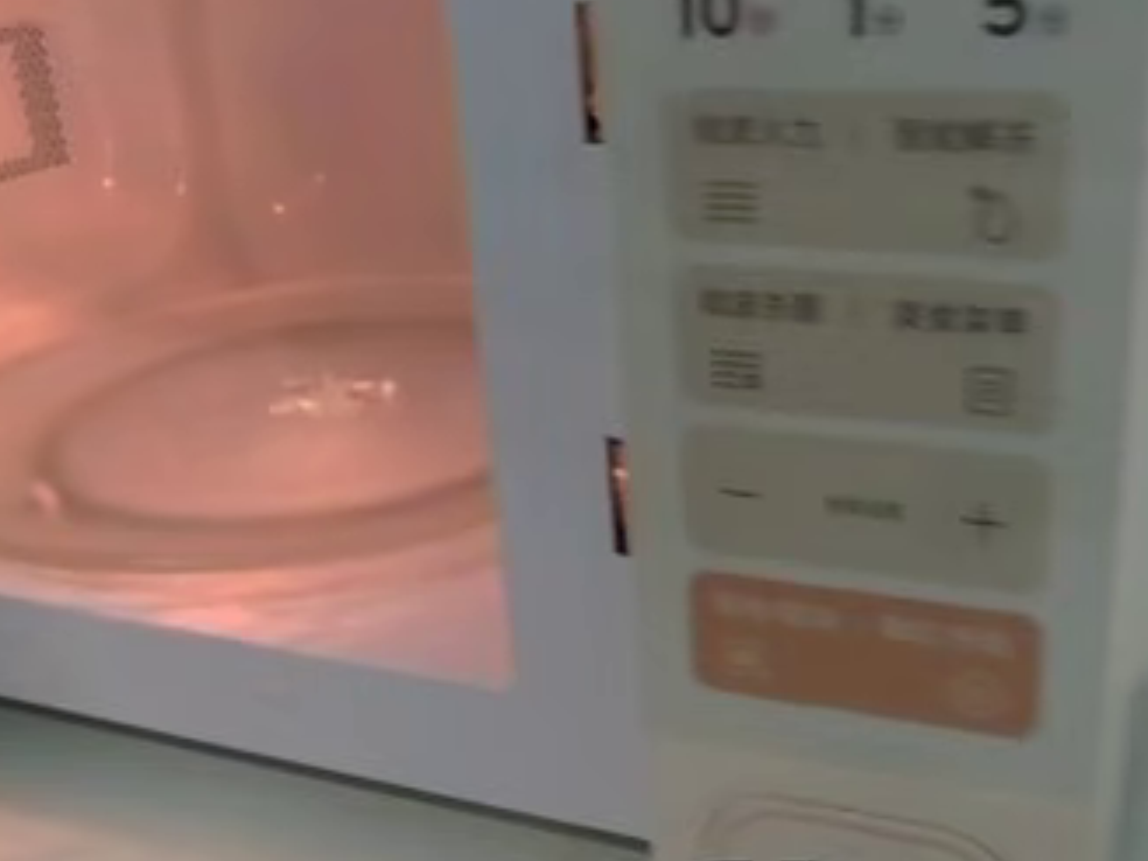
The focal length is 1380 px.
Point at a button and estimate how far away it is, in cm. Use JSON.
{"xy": [932, 516], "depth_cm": 21.1}
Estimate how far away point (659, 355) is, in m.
0.218
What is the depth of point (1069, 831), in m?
0.224
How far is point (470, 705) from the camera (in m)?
0.297
